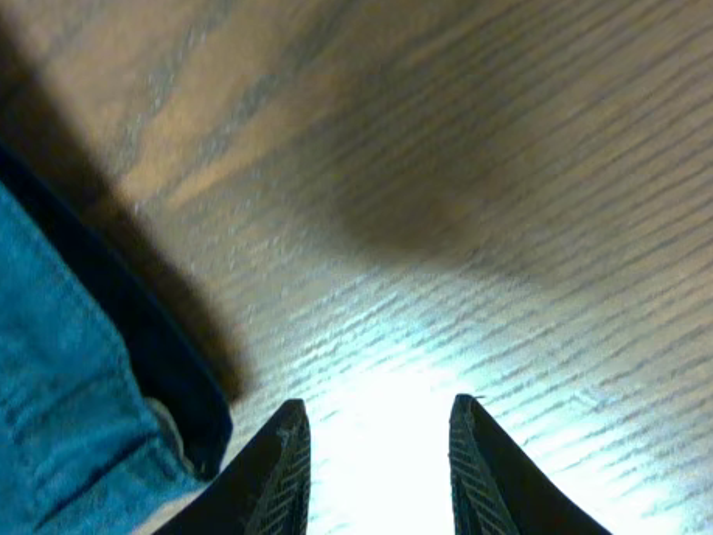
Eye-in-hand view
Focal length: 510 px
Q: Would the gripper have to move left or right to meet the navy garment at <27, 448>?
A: Left, as far as I can tell.
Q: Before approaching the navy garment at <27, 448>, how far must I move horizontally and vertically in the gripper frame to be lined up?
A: It's 3.8 in to the left and 1.4 in down.
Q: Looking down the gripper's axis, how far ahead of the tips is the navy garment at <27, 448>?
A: Estimated 1.2 in.
